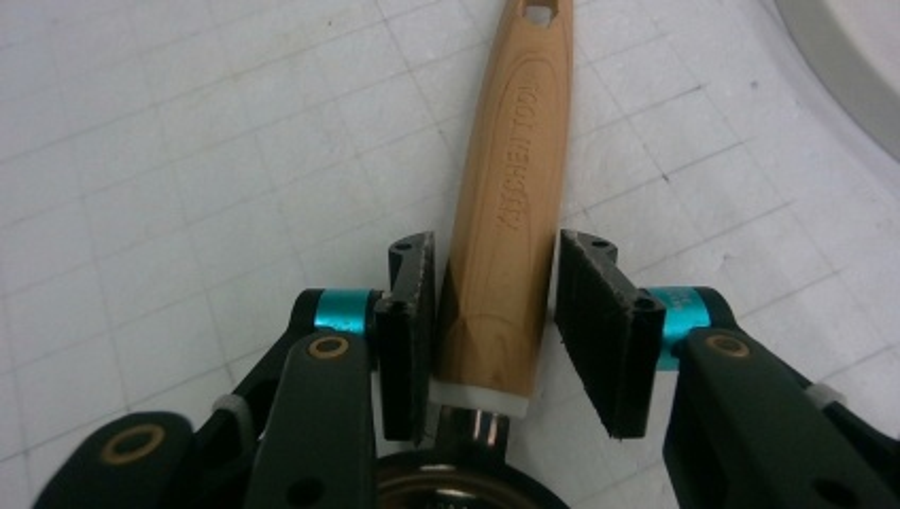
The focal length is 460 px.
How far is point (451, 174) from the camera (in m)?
0.12
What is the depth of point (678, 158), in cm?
12.1
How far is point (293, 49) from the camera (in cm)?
13.6
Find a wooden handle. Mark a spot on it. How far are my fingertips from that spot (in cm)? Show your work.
Where the fingertips would meet: at (487, 280), depth: about 11.2 cm
Wooden handle: at (516, 191), depth: about 9.1 cm
Ahead = object depth - fingertip depth = 9.1 - 11.2 = -2.1 cm
Right of the fingertips: about 0.4 cm
Down from the fingertips: about -1.9 cm
Total distance = sqrt(ahead^2 + right^2 + down^2) = sqrt((-2.1)^2 + 0.4^2 + (-1.9)^2) = 2.9 cm
